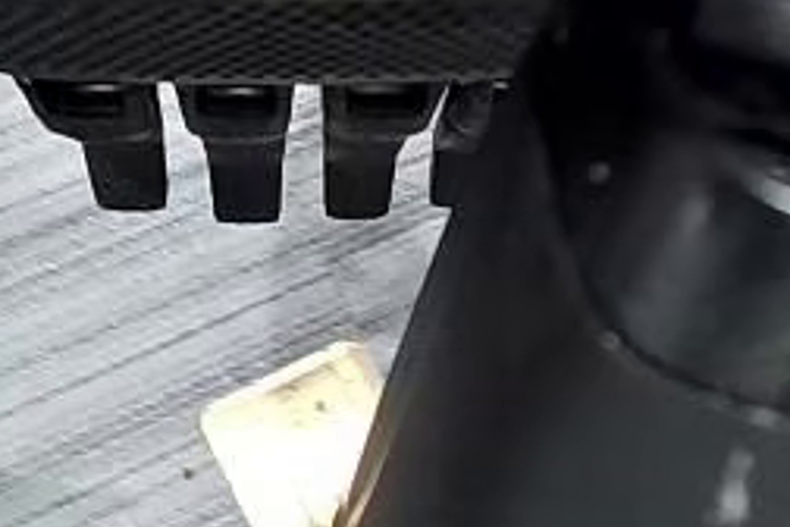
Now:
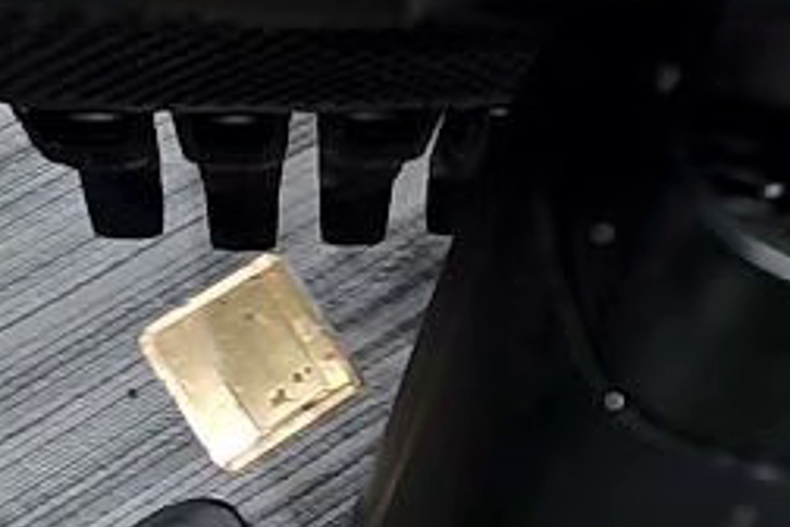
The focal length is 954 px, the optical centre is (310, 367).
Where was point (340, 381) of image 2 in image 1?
hidden
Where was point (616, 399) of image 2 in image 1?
on the gripper
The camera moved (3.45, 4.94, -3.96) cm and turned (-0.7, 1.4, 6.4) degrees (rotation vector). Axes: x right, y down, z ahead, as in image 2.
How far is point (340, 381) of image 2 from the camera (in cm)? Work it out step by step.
In image 1: hidden, so can't triangulate
Depth by eye ≈ 63.1 cm
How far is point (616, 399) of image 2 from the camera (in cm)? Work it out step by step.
In image 1: it moves with the camera, so can't triangulate
Depth by eye ≈ 5.5 cm
